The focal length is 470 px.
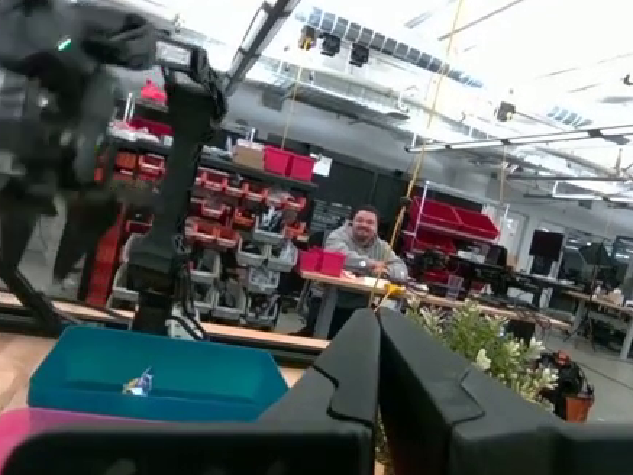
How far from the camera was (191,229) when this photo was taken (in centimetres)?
218.9

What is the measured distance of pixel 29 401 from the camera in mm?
404

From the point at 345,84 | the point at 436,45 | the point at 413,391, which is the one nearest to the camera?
the point at 413,391

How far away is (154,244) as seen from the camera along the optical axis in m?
0.692

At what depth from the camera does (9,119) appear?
1.254 feet

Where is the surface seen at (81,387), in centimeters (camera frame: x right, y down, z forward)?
(-26.9, 17.2, 54.0)

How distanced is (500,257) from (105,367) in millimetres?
3912

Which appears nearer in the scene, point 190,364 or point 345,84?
point 190,364

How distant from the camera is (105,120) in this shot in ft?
1.471

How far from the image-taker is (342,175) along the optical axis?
13.962 feet

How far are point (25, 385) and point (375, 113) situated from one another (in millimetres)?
4438

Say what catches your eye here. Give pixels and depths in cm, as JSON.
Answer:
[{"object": "person", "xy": [365, 241], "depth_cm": 271.3}]

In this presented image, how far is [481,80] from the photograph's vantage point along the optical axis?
13.712ft

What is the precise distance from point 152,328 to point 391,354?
0.676m

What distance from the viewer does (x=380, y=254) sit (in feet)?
8.971

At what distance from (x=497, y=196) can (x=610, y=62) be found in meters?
1.580

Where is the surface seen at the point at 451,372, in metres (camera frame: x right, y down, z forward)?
(0.020, 0.020, 0.069)

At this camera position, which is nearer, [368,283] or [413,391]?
[413,391]
